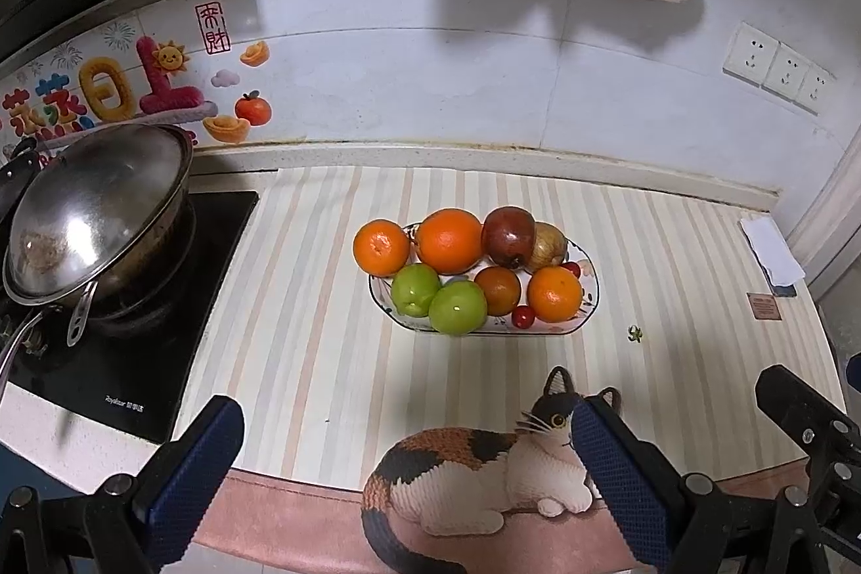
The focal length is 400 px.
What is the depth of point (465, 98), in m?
0.530
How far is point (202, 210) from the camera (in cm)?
58.7
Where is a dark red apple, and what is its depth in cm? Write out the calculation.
Location: (509, 230)
Opposite edges: (508, 206), (508, 268)
Apparent size = 268 − 206 = 62 px
True size ≈ 6.6 cm
Depth = focal length × true size ÷ apparent size = 400 × 6.6 ÷ 62 = 42.6 cm
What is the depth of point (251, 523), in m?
0.333
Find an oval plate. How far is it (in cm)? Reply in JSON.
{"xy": [499, 326], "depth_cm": 44.6}
